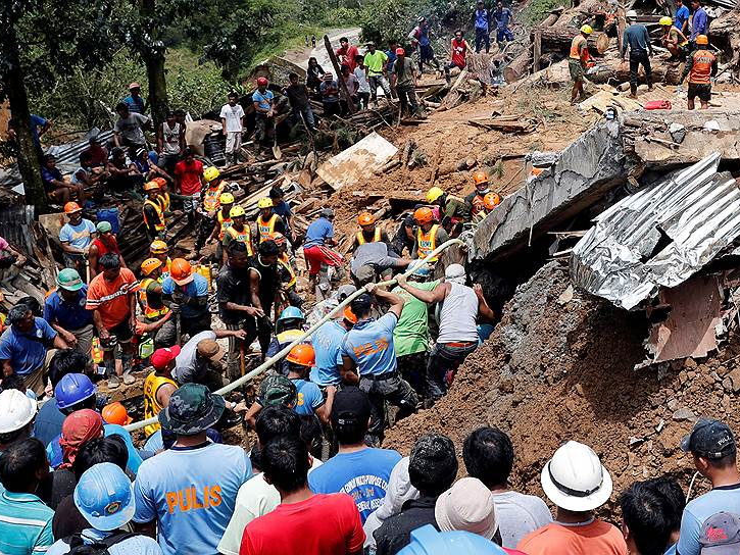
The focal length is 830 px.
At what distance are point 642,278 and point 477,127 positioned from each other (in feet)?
35.0

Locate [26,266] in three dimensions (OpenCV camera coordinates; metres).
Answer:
(-5.44, -0.17, 13.08)

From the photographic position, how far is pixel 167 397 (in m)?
6.95

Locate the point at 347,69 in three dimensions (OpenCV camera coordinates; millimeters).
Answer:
(-490, -4531, 18046)

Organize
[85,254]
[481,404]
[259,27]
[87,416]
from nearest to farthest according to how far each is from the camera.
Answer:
[87,416]
[481,404]
[85,254]
[259,27]

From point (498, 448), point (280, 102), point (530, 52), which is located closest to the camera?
point (498, 448)

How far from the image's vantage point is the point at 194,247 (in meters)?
15.4

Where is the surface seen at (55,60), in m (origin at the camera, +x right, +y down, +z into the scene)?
(-5.28, -3.64, 13.89)

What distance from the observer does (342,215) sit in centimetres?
1538

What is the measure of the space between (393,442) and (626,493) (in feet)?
11.5

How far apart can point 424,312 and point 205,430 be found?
3.73 m

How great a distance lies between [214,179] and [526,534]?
10.4 meters

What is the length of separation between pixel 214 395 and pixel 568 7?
21.1m

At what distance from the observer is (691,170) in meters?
6.07

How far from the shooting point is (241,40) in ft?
87.7

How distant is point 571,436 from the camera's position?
611cm

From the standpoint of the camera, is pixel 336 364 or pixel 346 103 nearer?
pixel 336 364

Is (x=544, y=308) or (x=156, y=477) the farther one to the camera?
(x=544, y=308)

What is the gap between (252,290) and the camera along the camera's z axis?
9583mm

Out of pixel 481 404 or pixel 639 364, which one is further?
pixel 481 404

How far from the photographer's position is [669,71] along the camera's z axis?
658 inches

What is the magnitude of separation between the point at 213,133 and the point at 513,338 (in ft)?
38.8

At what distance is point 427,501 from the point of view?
13.9 feet
